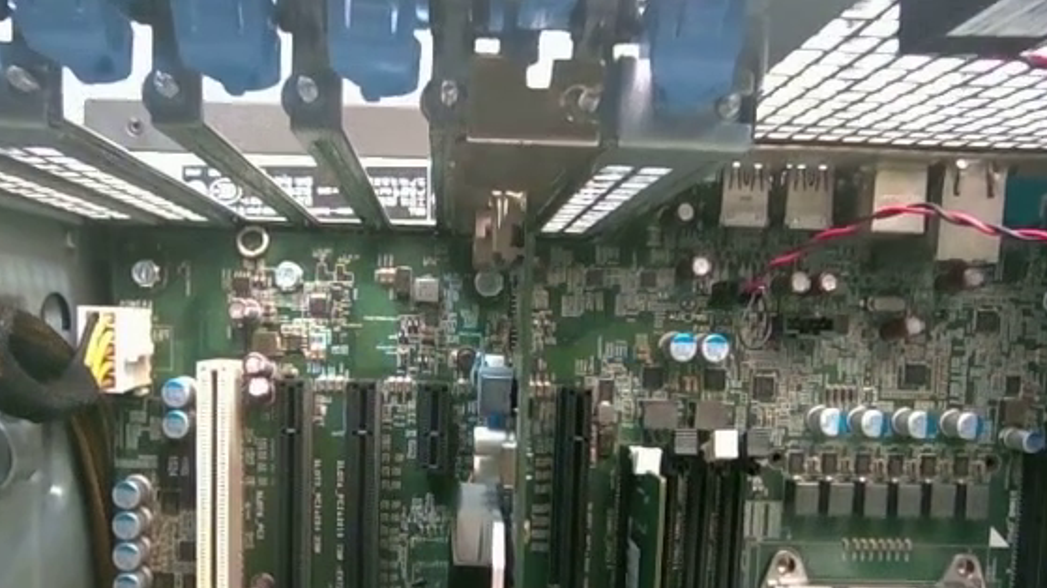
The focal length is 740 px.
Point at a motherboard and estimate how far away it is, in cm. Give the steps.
Location: (746, 452)
Edges: (119, 539), (1022, 459)
Apparent size = sqrt((1022 - 119)^2 + (539 - 459)^2) = 907 px
Actual size: about 27.2 cm
Distance = focal length * actual size / apparent size = 740 * 27.2 / 907 = 22.2 cm
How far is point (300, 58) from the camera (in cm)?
10.4
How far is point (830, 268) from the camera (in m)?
0.216
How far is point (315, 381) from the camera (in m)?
0.218
